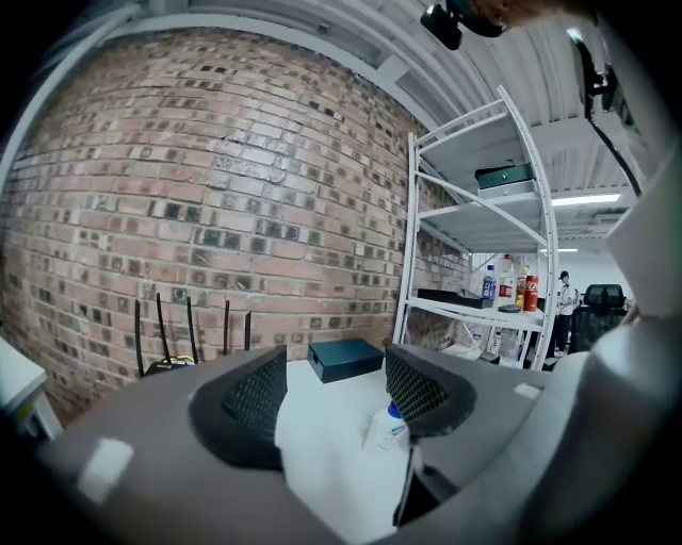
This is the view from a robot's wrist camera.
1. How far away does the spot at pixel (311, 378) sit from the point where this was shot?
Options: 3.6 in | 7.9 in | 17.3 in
17.3 in
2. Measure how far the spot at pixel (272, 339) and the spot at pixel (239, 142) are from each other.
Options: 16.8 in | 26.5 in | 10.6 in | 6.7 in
26.5 in
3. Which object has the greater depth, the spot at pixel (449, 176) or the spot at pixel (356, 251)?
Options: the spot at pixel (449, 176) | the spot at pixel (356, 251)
the spot at pixel (449, 176)
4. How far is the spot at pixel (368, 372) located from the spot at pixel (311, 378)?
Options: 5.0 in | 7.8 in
7.8 in
